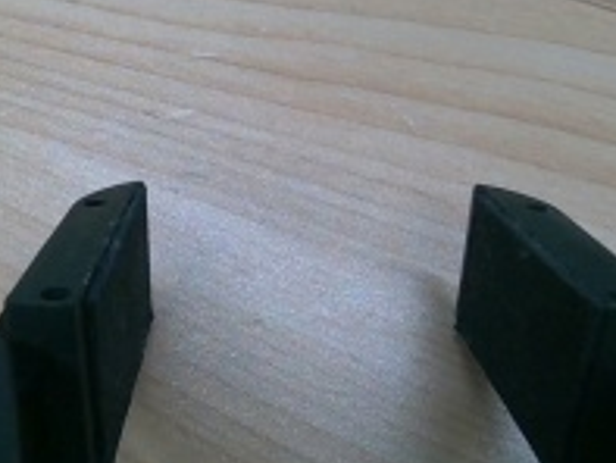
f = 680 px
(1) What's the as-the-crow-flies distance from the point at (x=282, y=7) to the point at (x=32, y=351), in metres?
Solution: Approximately 0.096 metres.
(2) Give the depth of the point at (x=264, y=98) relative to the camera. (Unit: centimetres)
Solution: Around 12.7 centimetres.
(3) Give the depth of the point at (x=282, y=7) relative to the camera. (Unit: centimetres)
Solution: About 13.9 centimetres from the camera.
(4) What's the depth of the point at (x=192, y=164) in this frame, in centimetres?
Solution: It's roughly 11.9 centimetres from the lens.
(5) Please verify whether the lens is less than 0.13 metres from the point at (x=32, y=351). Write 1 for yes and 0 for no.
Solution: 1
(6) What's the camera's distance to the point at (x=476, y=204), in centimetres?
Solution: 8.9 centimetres, roughly.
